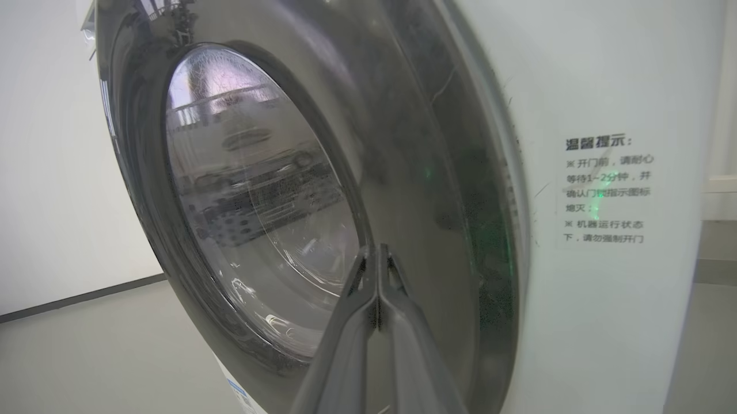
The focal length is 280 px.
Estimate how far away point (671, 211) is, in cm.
10.5
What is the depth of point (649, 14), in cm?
9.1
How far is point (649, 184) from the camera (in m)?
0.107
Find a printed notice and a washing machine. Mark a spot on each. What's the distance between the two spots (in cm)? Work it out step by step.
Printed notice: pixel (605, 179), depth: about 11.4 cm
Washing machine: pixel (554, 158), depth: about 13.1 cm
Offset in the image plane: about 1.6 cm
Depth offset = 13.1 - 11.4 = 1.7 cm
Total distance = sqrt(offset in the image plane^2 + depth offset^2) = sqrt(1.6^2 + 1.7^2) = 2.3 cm
